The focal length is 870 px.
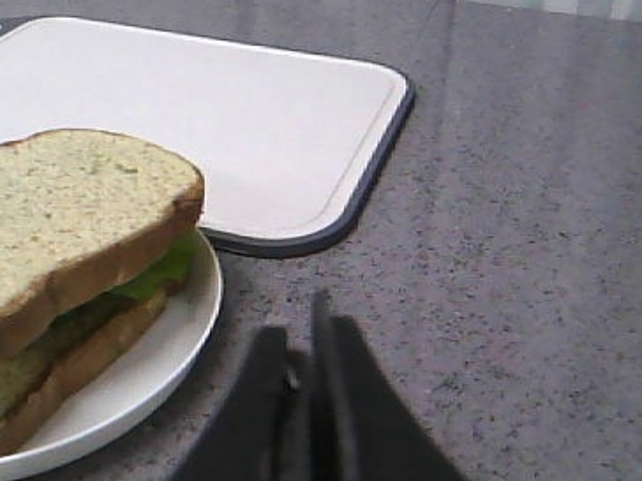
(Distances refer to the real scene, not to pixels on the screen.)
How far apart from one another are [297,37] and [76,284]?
41.2 cm

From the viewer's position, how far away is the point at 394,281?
41.8cm

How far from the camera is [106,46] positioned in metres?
0.624

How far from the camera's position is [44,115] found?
0.530 m

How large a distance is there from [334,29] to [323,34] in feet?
0.055

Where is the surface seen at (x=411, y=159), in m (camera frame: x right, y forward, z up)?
(0.054, 0.517, 0.048)

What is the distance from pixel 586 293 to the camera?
418mm

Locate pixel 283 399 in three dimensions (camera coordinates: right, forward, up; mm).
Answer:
(-4, 94, -17)

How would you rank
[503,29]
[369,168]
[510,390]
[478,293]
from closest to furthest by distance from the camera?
[510,390] < [478,293] < [369,168] < [503,29]

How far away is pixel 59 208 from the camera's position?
13.22 inches

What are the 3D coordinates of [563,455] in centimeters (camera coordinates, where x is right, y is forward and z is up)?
(8.9, 33.5, -7.8)

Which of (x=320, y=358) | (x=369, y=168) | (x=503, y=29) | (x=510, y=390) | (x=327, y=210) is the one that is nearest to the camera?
(x=320, y=358)

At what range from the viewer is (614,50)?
26.79 inches

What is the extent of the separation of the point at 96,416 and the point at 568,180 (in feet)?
0.997

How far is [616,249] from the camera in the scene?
0.450 metres

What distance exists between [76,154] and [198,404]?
12.3cm

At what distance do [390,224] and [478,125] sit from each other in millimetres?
137

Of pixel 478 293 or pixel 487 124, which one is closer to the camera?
pixel 478 293

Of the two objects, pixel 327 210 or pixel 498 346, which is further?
pixel 327 210

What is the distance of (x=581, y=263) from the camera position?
438 millimetres

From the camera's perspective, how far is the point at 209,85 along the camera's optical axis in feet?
1.891

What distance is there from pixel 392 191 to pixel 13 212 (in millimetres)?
221
